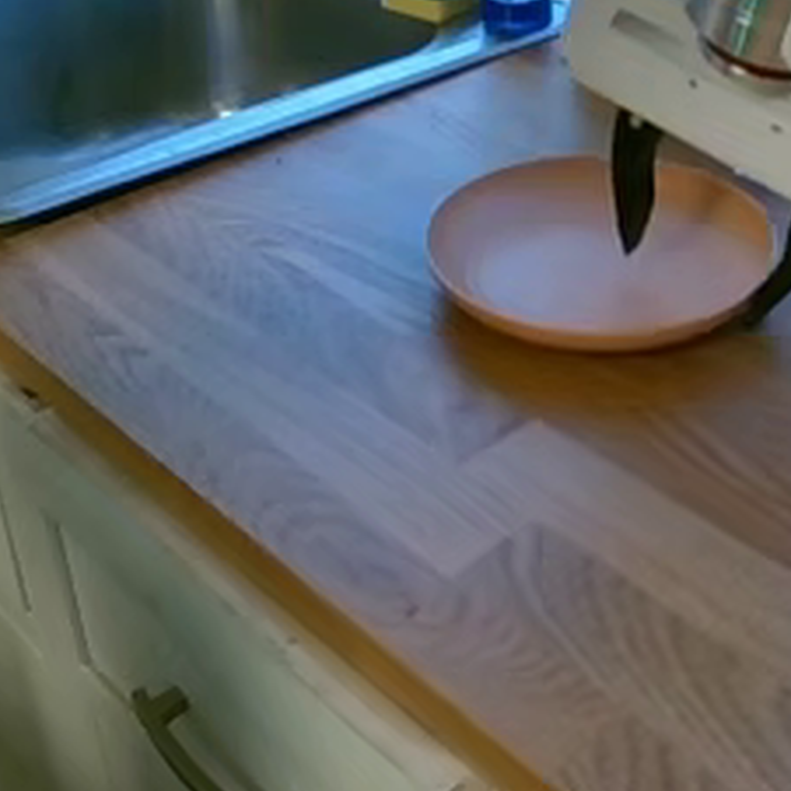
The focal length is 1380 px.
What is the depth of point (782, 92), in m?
0.616
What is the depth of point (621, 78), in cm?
66.5
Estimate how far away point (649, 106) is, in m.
0.663
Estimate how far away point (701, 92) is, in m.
0.640
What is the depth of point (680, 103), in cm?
65.0
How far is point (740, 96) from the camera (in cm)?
62.8
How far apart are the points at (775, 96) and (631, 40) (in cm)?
7.5
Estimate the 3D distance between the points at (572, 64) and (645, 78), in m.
0.043
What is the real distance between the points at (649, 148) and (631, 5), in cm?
8.0
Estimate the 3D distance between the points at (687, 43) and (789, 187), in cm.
8.1
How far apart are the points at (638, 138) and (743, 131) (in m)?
0.068
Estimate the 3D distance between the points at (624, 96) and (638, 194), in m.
0.061
